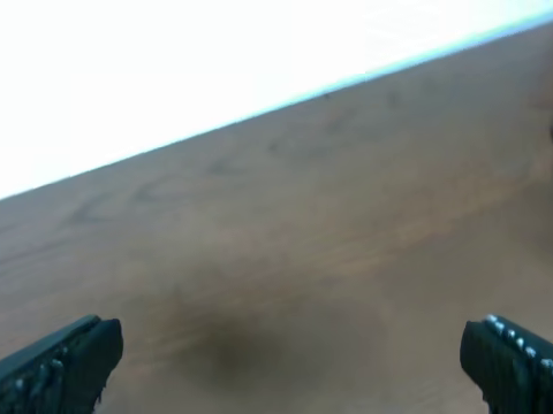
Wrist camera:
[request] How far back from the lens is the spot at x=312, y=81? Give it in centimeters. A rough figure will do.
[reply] 67 centimeters.
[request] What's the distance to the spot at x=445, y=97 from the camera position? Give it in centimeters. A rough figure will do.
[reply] 66 centimeters.
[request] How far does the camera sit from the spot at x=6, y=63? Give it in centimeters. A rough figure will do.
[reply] 46 centimeters.
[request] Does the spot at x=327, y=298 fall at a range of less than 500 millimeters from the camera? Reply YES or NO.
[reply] YES.
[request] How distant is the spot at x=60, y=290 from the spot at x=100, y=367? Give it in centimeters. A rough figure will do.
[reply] 42 centimeters.
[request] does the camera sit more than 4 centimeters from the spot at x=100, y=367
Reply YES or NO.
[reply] YES.
